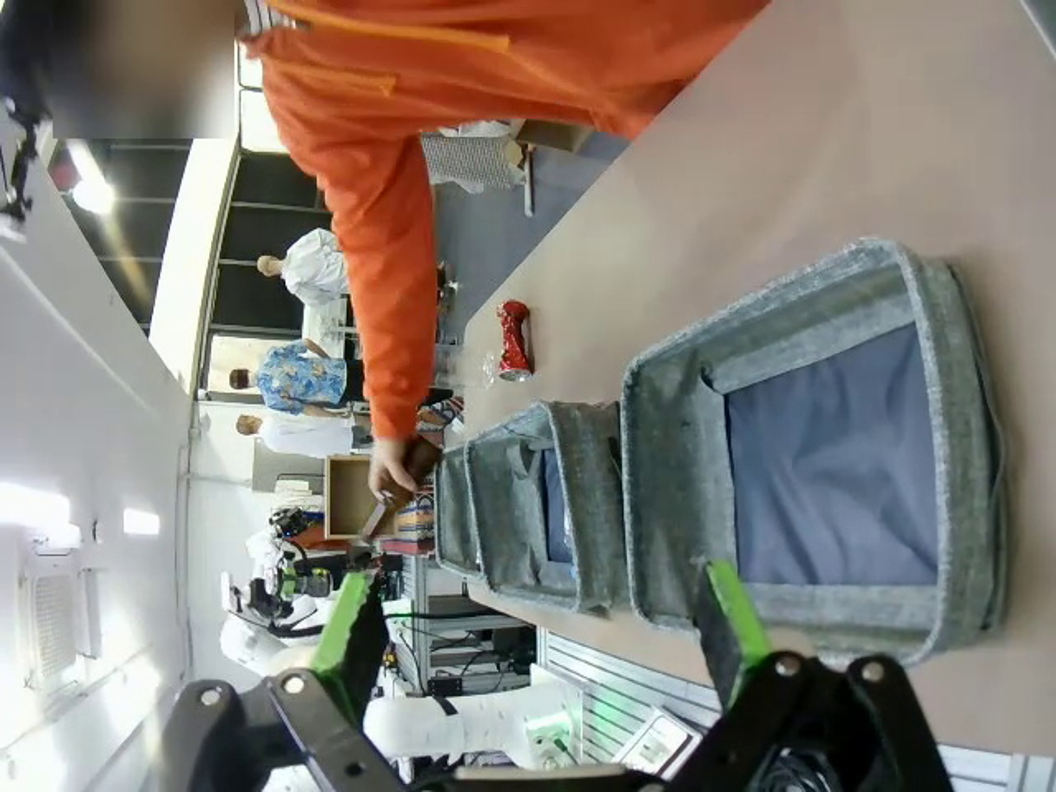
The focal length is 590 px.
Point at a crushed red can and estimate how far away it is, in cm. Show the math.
Pixel: (515, 367)
Edge pixels: (513, 300), (515, 380)
Apparent size = √((515 - 513)² + (380 - 300)²) = 80 px
Actual size ≈ 12.6 cm
Depth = focal length · actual size / apparent size = 590 · 12.6 / 80 = 92.9 cm
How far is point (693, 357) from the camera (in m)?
0.469
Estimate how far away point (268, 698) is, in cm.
10.0
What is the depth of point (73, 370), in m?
2.716
